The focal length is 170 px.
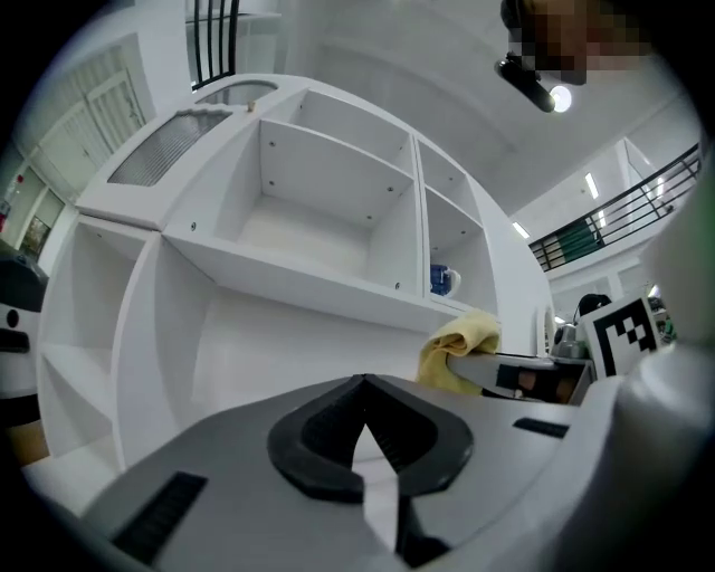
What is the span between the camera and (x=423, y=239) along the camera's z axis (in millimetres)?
309

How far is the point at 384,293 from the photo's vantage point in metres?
0.24

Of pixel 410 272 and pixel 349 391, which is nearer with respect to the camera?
pixel 349 391

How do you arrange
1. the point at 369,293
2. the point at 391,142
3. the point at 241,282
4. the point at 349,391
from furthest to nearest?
the point at 391,142 > the point at 241,282 > the point at 369,293 > the point at 349,391

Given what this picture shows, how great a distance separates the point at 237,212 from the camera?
341 mm

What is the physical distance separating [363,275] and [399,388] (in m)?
0.44

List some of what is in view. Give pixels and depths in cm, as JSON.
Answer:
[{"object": "shelf board", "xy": [303, 280], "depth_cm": 23.2}, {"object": "cloth", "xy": [460, 345], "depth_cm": 13.9}]

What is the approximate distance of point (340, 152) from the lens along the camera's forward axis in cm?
31.8

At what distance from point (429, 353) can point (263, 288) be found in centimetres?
31.4

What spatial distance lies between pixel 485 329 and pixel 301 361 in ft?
1.35

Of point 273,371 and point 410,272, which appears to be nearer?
point 410,272

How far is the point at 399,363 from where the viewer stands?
1.641 ft

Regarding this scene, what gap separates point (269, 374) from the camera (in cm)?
36.9

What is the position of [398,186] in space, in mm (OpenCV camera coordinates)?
(99, -259, 385)

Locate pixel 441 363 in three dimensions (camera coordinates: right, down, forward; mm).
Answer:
(88, 82, 162)

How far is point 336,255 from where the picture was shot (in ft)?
1.64

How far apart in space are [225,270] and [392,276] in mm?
320

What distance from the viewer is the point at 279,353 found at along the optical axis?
15.45 inches
